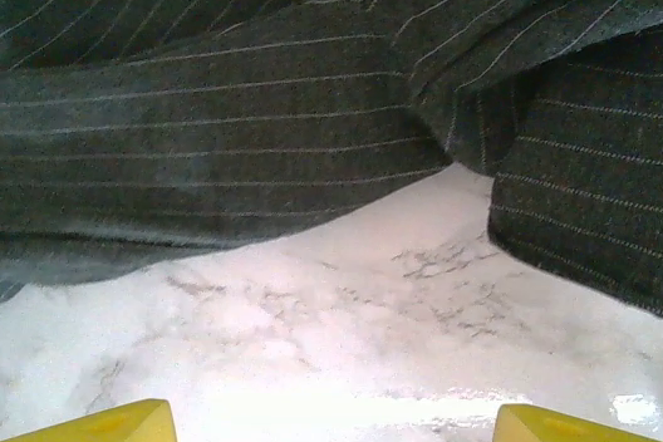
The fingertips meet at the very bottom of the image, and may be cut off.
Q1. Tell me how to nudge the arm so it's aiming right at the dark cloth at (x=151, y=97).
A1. Left by 2.8 in and up by 1.6 in

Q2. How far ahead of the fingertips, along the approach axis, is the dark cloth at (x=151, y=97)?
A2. 4.8 in

